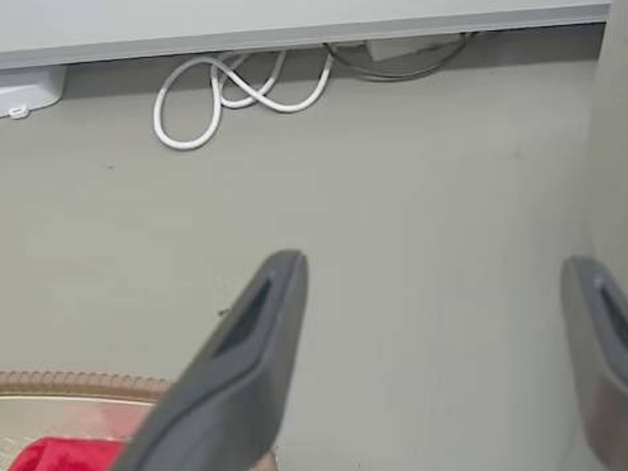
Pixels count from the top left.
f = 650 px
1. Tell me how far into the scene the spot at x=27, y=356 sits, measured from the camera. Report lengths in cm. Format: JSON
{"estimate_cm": 57.7}
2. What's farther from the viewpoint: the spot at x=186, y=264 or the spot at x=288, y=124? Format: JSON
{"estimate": "spot at x=288, y=124"}
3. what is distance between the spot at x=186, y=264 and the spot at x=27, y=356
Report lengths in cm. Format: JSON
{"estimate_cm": 14.5}
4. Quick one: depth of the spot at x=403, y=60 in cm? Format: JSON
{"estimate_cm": 73.5}
